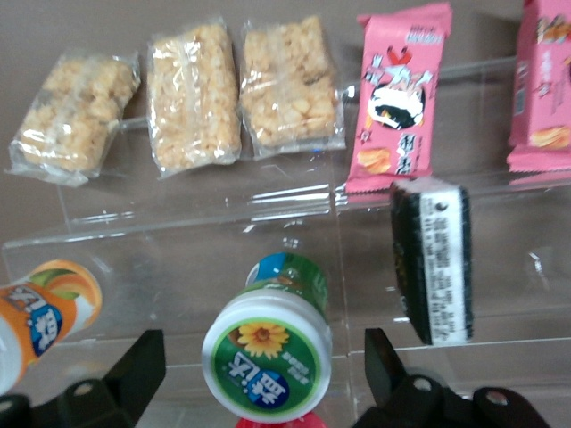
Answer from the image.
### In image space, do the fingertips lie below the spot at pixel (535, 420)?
no

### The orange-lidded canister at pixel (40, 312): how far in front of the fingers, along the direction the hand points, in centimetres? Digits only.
2.9

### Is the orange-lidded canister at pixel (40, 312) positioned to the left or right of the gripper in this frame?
left

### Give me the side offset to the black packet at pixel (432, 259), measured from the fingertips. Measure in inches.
right by 2.9

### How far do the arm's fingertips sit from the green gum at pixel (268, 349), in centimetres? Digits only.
1.7

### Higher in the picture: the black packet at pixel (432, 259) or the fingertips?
the black packet at pixel (432, 259)

